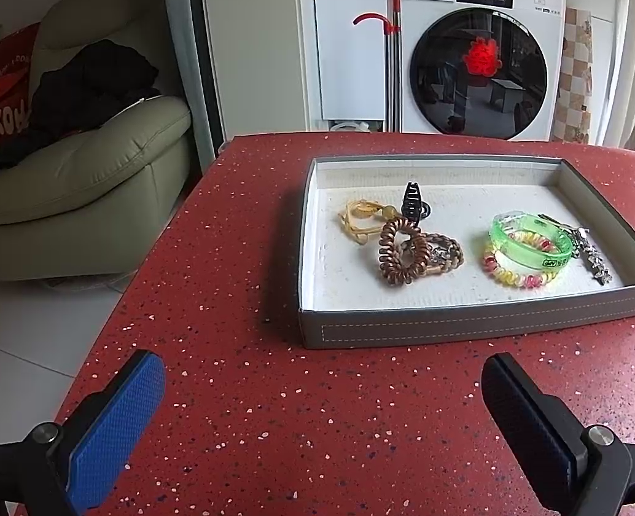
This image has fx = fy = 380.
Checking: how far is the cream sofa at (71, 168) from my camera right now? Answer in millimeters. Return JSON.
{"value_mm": 782}
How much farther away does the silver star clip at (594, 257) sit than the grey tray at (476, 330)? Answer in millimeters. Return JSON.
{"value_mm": 40}
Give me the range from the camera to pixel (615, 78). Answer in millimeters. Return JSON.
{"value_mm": 1061}
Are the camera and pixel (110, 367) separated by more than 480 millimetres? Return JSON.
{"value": false}
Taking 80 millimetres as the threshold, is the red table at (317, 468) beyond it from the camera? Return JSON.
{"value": true}
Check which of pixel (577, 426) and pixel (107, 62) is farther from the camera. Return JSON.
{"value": "pixel (107, 62)"}
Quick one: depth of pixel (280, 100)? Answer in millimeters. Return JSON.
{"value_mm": 980}
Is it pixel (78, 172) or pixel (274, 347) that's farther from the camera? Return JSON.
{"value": "pixel (78, 172)"}
